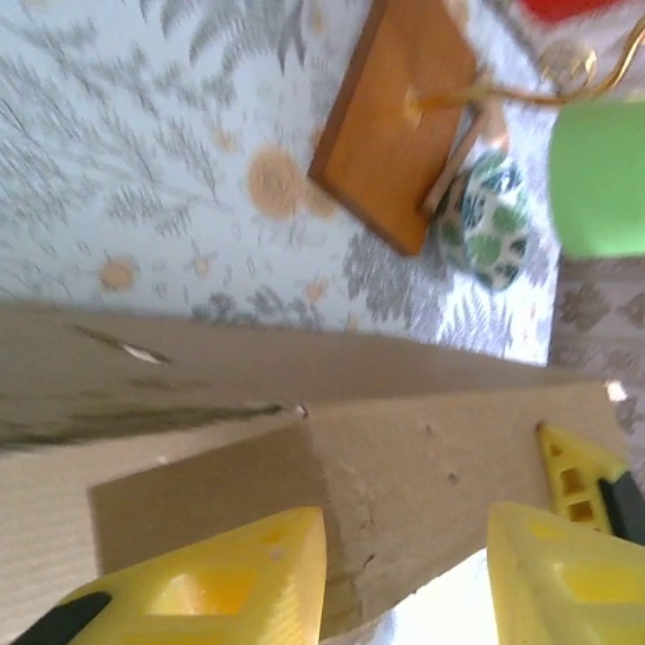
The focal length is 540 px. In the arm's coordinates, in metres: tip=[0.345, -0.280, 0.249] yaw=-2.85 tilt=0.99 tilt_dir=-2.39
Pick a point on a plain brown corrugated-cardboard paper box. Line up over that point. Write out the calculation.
Plain brown corrugated-cardboard paper box: at (400, 436)
Where the gripper would land: (277, 491)
Offset right in the picture ≈ 0.041 m
Offset up in the picture ≈ 0.002 m
Picture right, in the arm's axes = (cos(yaw), sin(yaw)) = (cos(-2.85), sin(-2.85)) = (-0.958, -0.287)
Picture up, in the arm's axes = (-sin(yaw), cos(yaw)) = (0.287, -0.958)
Move = offset right × picture right + offset up × picture up = 0.041 × (-0.958, -0.287) + 0.002 × (0.287, -0.958) = (-0.039, -0.014) m
Goal = tip + move = (0.345, -0.280) + (-0.039, -0.014) = (0.306, -0.294) m
Length of the move = √((-0.039)² + (-0.014)²) = 0.041 m
Lined up already (within 0.02 m)? 0.041 ≥ 0.02, so no
